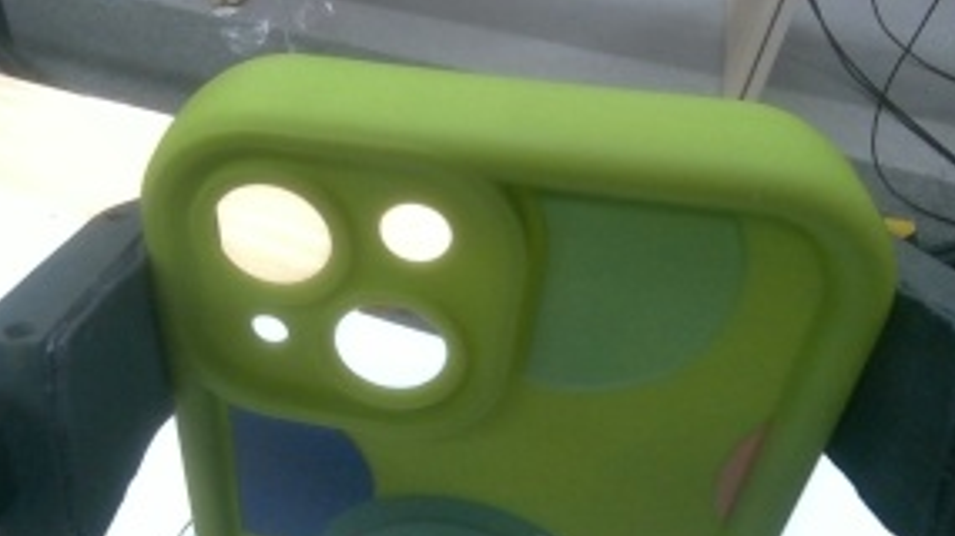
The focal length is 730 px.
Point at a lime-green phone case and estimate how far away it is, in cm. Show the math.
Position in the image: (524, 289)
Edges: (165, 319), (879, 319)
Size in the image = 879 - 165 = 714 px
Physical size: about 7.6 cm
Distance from the camera = focal length * physical size / size in the image = 730 * 7.6 / 714 = 7.8 cm
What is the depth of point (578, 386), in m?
0.081
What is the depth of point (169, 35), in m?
1.652
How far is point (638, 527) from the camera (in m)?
0.087
